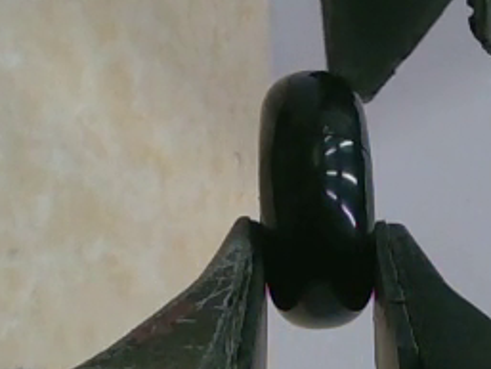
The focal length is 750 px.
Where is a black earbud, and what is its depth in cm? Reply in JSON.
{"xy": [316, 167], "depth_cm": 12.7}
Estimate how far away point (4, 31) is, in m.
0.435
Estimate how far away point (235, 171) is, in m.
0.734
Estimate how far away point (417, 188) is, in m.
0.762
